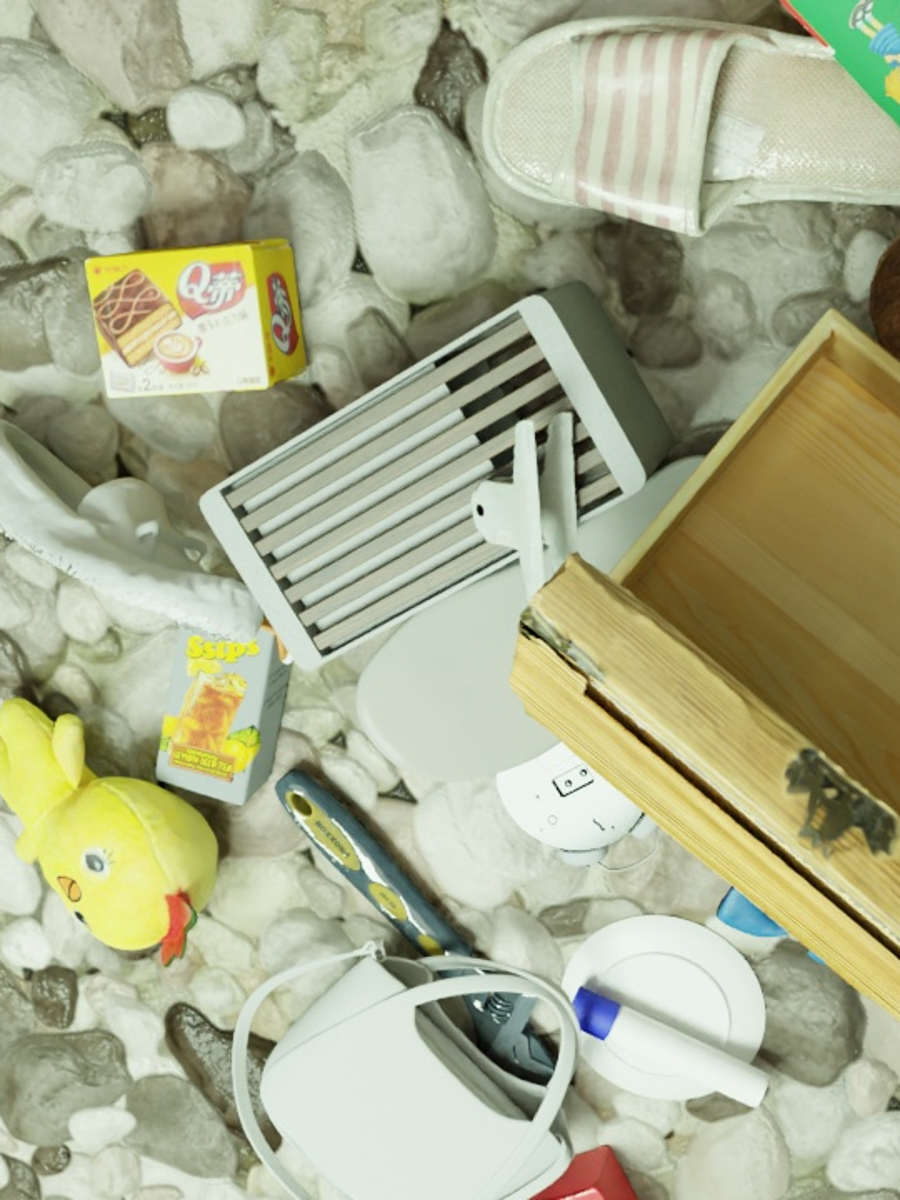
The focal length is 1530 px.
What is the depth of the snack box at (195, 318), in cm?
90.3
